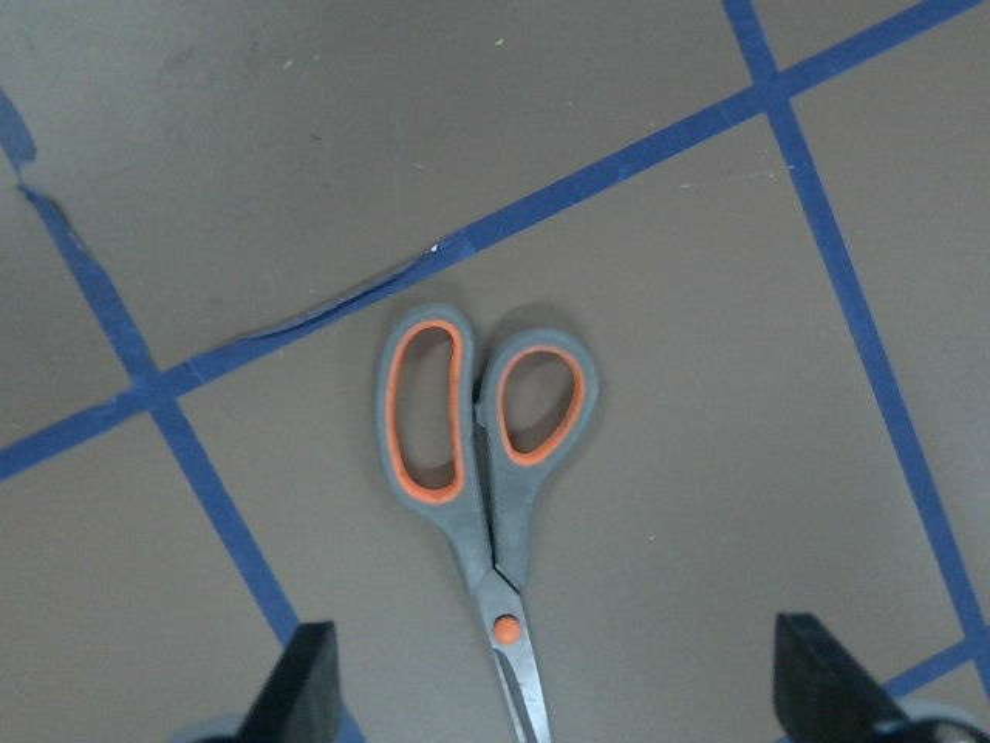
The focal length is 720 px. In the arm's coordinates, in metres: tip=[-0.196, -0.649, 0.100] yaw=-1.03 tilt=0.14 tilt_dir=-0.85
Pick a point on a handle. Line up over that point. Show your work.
Handle: at (452, 503)
Spot straight below the gripper: (498, 519)
Gap right in the picture ≈ -0.015 m
Gap up in the picture ≈ 0.006 m
Picture right, in the arm's axes = (cos(yaw), sin(yaw)) = (cos(-1.03), sin(-1.03)) = (0.515, -0.857)
Picture up, in the arm's axes = (-sin(yaw), cos(yaw)) = (0.857, 0.515)
Move = gap right · picture right + gap up · picture up = -0.015 · (0.515, -0.857) + 0.006 · (0.857, 0.515) = (-0.003, 0.016) m
Goal = tip + move = (-0.196, -0.649) + (-0.003, 0.016) = (-0.199, -0.633) m
Distance to move = √((-0.003)² + 0.016²) = 0.016 m
Lined up already (within 0.02 m)? 0.016 < 0.02, so yes
